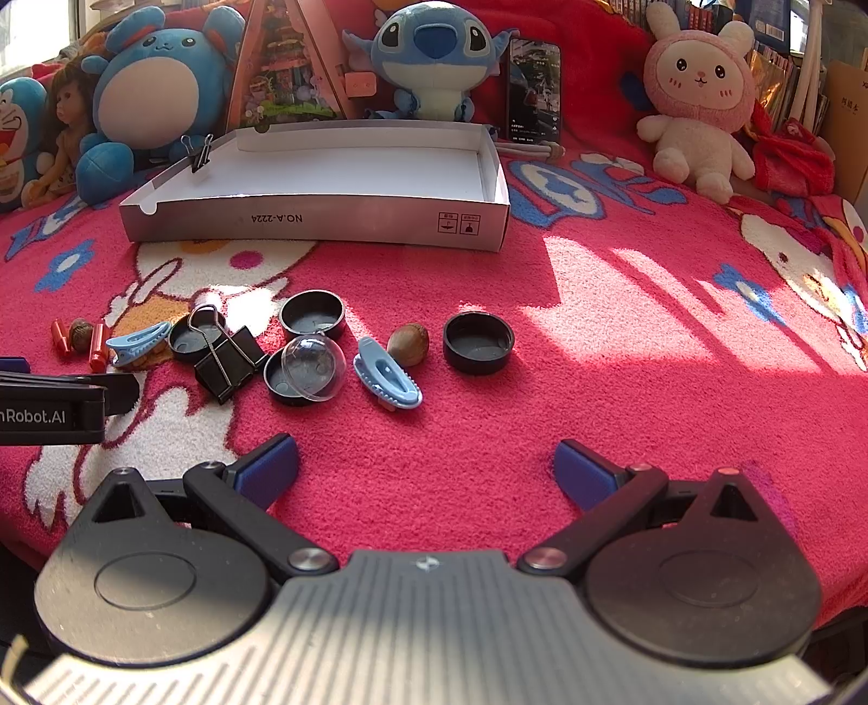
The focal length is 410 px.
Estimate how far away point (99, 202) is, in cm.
33.6
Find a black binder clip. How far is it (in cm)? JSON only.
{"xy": [236, 358], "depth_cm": 17.4}
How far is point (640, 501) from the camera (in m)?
0.072
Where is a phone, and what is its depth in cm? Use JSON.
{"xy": [535, 62], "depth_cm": 44.5}
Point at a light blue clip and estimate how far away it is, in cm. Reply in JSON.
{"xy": [375, 365], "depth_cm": 17.3}
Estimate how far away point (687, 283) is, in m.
0.253
